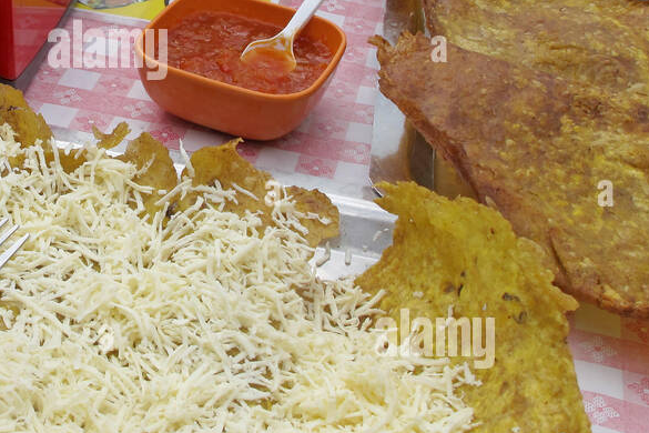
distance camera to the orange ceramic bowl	26.0 inches
